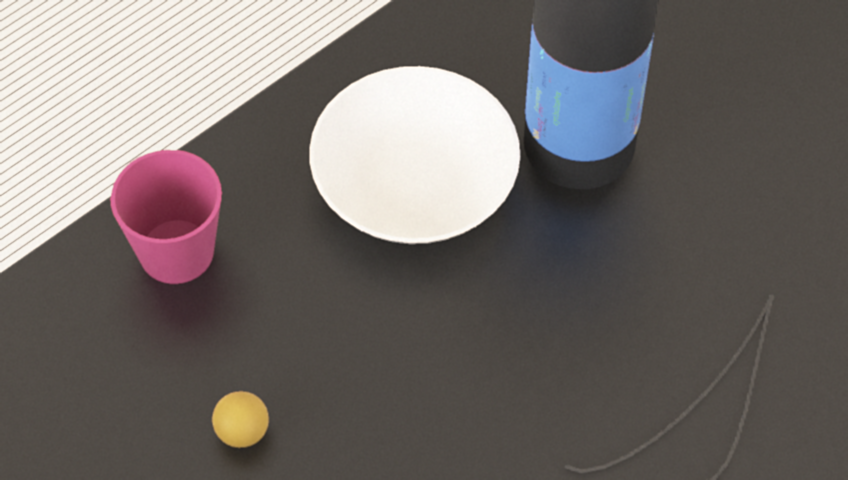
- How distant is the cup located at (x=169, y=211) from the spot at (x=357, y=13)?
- Approximately 1.20 m.
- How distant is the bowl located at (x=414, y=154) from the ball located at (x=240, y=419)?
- Approximately 0.28 m.
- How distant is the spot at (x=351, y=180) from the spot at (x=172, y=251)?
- Approximately 0.17 m.
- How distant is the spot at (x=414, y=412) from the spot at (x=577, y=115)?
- Approximately 0.25 m.
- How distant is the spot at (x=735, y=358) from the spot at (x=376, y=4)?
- Approximately 1.32 m.
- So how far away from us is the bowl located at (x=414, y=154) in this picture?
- Approximately 1.66 m.
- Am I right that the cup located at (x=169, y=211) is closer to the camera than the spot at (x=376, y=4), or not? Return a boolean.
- True
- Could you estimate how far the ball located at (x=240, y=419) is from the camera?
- Approximately 1.51 m.
